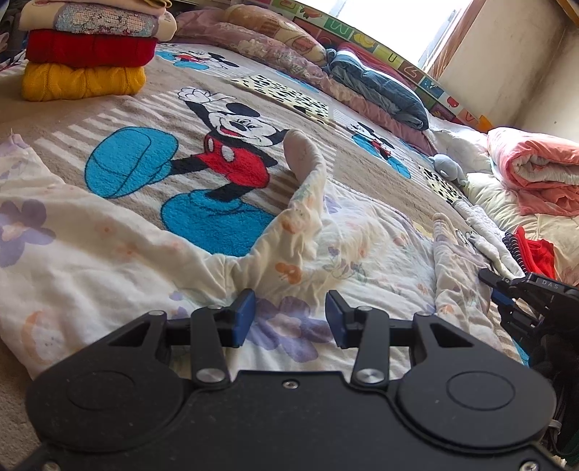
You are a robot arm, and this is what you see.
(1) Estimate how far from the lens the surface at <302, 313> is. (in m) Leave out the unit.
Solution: 0.158
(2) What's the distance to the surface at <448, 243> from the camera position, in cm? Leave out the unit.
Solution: 28.7
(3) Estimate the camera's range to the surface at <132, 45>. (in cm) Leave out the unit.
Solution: 23.9
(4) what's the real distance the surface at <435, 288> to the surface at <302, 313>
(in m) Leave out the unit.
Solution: 0.165
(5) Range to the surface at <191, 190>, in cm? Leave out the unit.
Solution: 21.3
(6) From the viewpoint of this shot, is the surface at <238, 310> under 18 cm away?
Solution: Yes
